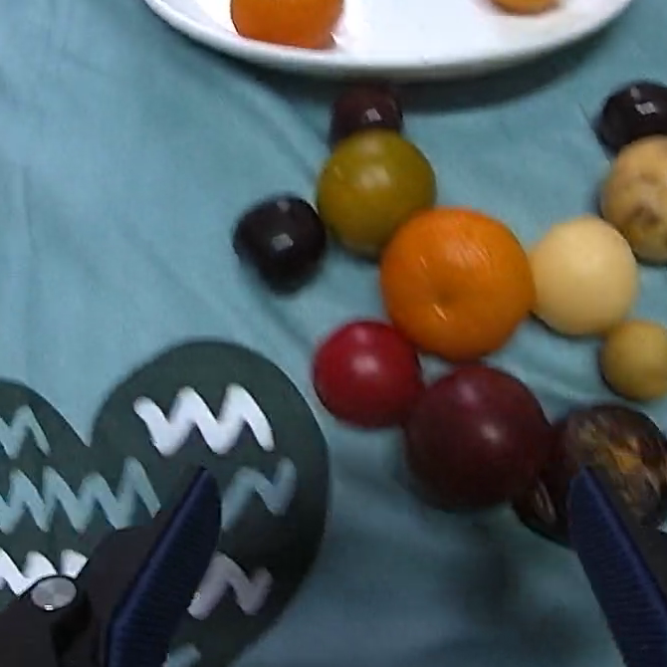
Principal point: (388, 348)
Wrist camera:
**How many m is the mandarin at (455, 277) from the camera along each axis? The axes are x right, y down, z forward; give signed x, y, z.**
(0.017, -0.010, 0.166)

